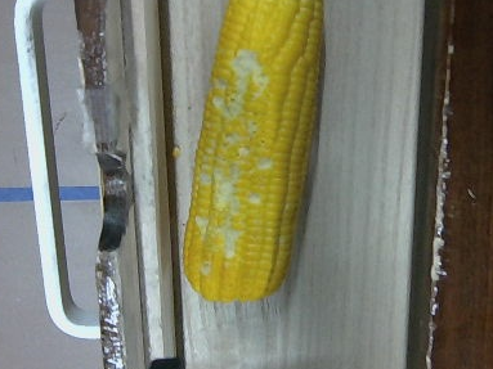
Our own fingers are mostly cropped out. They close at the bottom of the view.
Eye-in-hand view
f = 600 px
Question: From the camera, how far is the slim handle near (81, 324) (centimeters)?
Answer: Approx. 28.2 centimeters.

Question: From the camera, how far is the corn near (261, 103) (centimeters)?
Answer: Approx. 25.1 centimeters.

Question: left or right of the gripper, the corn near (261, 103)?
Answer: Left.

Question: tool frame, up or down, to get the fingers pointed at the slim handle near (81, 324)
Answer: Down.

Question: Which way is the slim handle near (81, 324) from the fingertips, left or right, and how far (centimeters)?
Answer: Left: 12.3 centimeters.

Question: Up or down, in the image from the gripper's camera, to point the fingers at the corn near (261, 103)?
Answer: Up.

